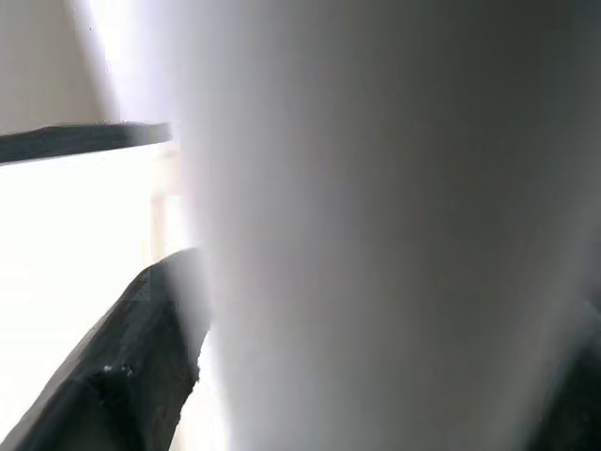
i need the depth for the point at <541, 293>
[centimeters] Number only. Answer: 7.2
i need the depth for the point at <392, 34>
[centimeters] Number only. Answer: 6.6
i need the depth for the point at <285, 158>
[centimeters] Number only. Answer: 7.4
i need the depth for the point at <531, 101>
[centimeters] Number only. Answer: 6.2
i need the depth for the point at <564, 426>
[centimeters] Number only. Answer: 6.6
